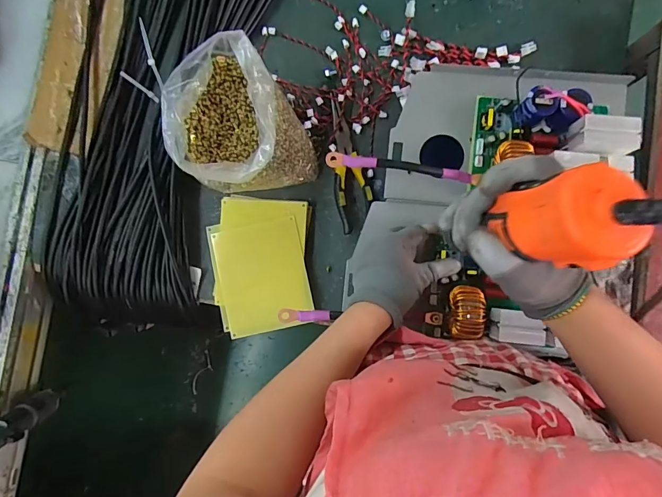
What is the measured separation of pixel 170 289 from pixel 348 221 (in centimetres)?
28.2

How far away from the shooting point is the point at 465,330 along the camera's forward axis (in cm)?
44.3

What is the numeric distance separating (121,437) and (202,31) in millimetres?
1309

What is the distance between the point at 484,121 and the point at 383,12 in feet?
0.810

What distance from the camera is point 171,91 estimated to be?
1.600 ft

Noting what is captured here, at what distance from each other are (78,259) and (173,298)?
150 millimetres

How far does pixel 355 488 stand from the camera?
0.186 metres

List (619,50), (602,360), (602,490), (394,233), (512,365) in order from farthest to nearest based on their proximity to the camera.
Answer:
(619,50), (394,233), (512,365), (602,360), (602,490)

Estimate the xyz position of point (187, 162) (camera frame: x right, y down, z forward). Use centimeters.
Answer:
(-16.8, -10.0, 48.7)

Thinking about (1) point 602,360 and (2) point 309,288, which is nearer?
(1) point 602,360

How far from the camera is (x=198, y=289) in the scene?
0.613m

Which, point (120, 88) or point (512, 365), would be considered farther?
point (120, 88)

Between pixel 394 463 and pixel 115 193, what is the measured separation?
1.901 ft

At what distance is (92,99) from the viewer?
0.630m

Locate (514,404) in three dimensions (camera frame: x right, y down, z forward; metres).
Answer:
(0.114, 0.097, 0.258)

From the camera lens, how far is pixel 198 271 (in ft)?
2.001

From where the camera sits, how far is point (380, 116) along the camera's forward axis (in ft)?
1.985

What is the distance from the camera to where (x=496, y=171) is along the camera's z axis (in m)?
0.262

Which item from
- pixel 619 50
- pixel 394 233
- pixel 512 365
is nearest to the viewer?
pixel 512 365

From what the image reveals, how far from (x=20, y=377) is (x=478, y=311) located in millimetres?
696

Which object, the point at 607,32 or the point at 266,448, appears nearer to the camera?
the point at 266,448

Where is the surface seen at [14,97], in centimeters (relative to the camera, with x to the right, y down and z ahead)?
(-50.0, -23.7, 65.6)

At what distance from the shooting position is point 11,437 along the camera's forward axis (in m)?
0.593
